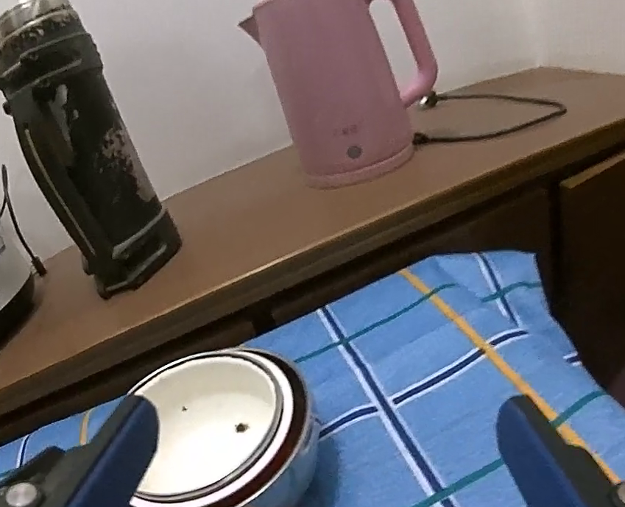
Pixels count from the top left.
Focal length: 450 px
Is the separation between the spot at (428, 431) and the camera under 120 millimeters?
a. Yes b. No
b.
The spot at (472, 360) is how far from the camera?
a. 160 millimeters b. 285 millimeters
b.
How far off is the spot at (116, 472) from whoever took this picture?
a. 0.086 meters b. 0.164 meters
a.
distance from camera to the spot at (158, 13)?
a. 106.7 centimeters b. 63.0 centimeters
b.
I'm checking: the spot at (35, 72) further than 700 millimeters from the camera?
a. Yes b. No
b.
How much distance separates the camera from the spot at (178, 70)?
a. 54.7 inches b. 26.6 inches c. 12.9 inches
b.
